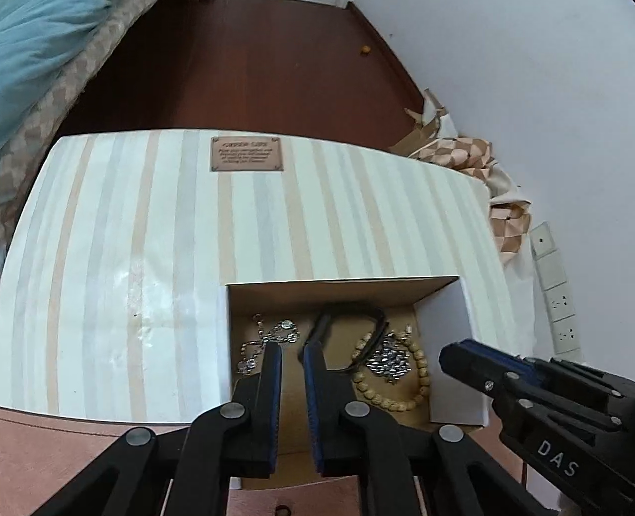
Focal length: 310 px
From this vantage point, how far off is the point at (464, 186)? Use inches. approximately 15.0 inches
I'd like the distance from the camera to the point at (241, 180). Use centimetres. approximately 28.7 centimetres
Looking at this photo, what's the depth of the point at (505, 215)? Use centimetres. approximately 68.0 centimetres
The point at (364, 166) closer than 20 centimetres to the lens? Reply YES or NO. NO
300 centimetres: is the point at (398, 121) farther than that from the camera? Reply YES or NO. NO
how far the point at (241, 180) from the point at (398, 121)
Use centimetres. approximately 107.8 centimetres
